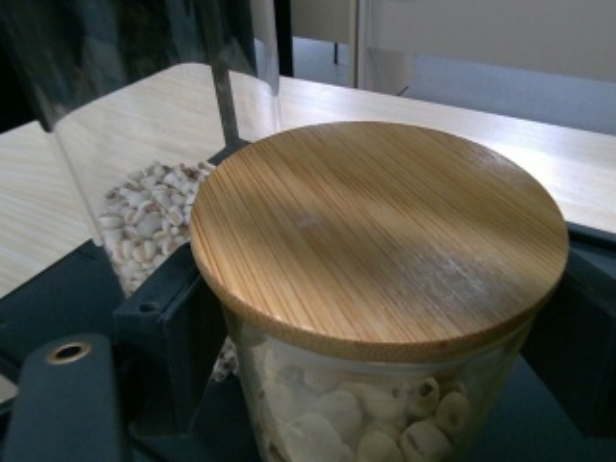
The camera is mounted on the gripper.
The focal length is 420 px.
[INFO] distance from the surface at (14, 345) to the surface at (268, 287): 23.1 cm.
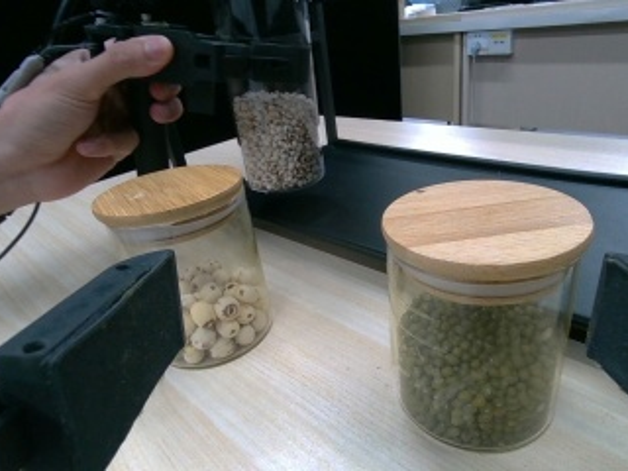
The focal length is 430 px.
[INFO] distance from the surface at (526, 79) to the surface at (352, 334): 189.1 cm.
